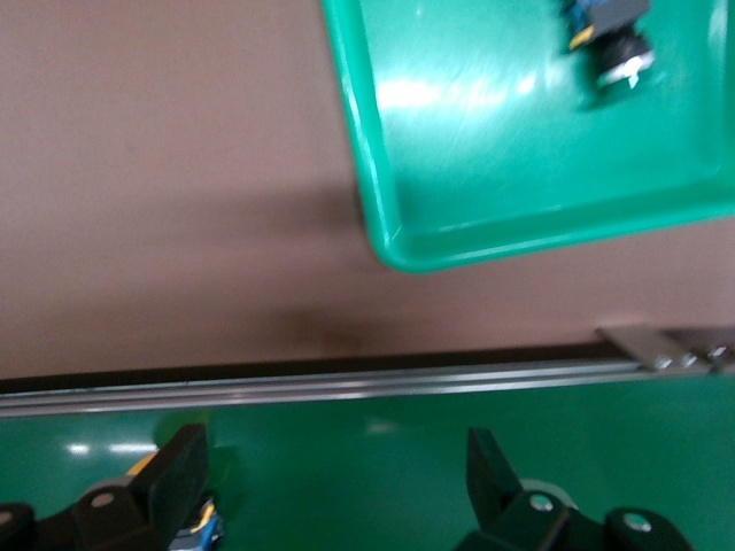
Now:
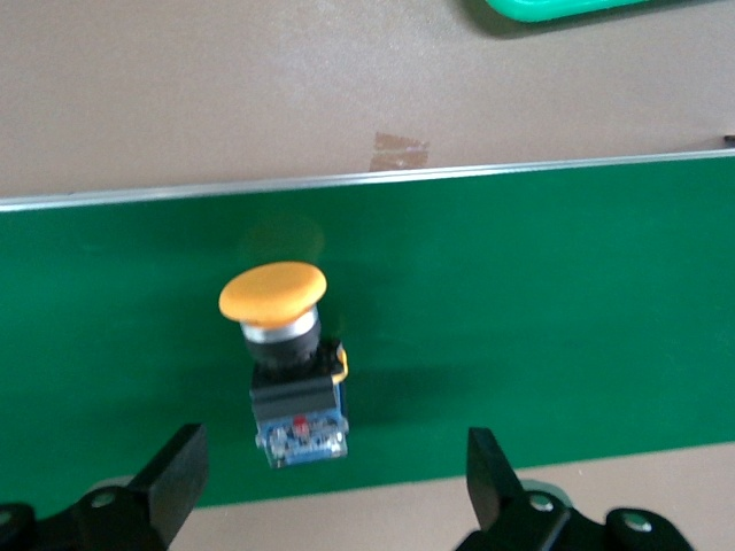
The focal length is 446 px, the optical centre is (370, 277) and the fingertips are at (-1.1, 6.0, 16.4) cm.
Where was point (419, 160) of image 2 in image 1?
[356, 347]
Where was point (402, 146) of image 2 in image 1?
[344, 339]
